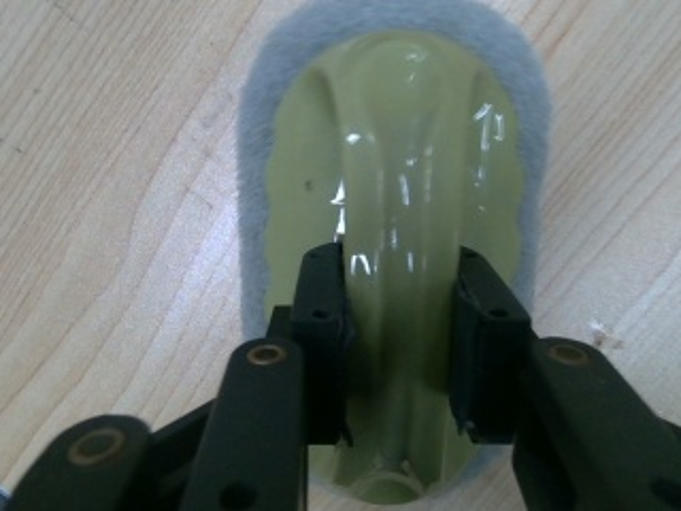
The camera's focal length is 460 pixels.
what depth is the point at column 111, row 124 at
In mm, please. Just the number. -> 139
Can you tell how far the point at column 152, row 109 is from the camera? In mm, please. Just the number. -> 137
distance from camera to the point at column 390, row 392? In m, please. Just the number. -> 0.086
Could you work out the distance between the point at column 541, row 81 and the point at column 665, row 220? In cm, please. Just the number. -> 5.4
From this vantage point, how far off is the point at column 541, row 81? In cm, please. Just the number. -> 13.1
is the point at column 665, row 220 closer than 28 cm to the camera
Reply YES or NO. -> YES
